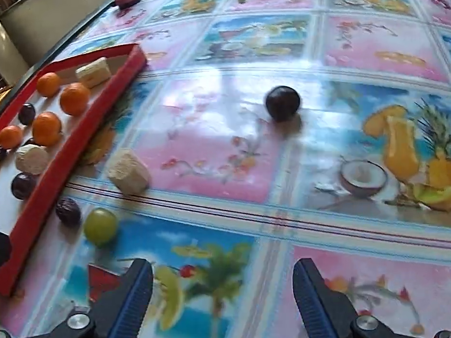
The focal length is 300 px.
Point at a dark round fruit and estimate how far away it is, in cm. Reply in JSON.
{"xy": [281, 103], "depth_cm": 20.4}
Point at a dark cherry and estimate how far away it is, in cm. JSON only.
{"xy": [22, 185], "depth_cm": 22.8}
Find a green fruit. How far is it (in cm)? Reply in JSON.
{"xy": [100, 229], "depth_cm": 18.4}
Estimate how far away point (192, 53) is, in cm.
30.8
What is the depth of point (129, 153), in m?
0.205
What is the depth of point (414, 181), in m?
0.162
